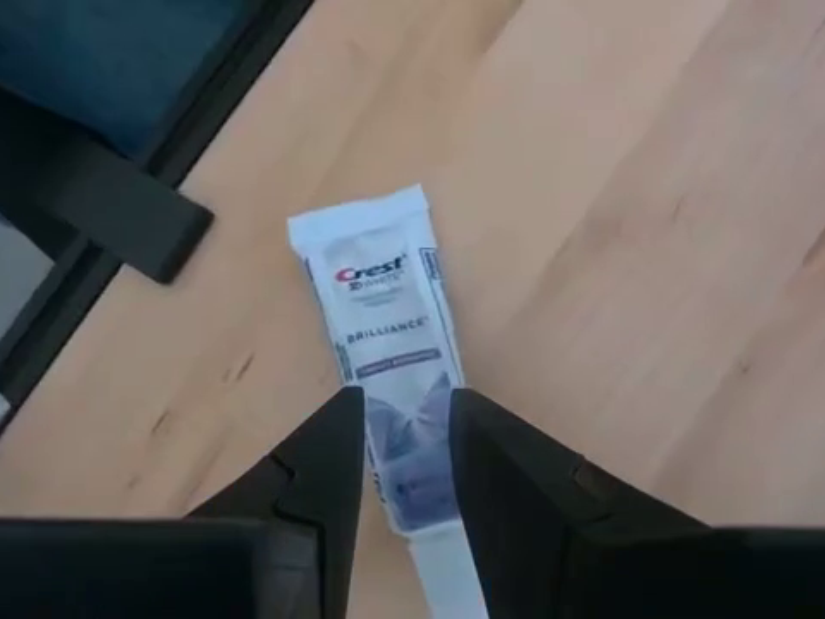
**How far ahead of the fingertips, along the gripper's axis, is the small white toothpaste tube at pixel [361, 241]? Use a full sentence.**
To be level with the small white toothpaste tube at pixel [361, 241], the gripper must still advance 4.3 centimetres.

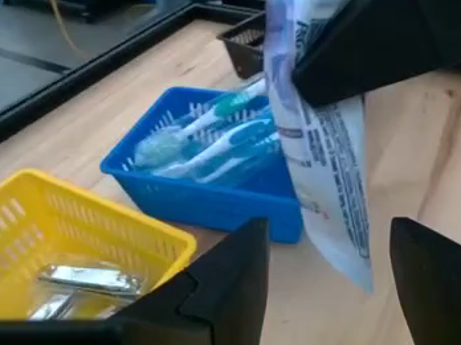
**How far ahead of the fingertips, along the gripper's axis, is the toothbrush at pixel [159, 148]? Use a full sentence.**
To be level with the toothbrush at pixel [159, 148], the gripper must still advance 20.4 centimetres.

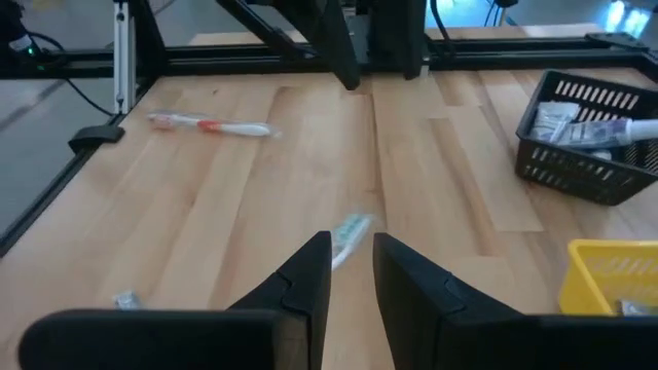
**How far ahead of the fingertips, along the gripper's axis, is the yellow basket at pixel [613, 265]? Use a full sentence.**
To be level with the yellow basket at pixel [613, 265], the gripper must still advance 8.7 centimetres.

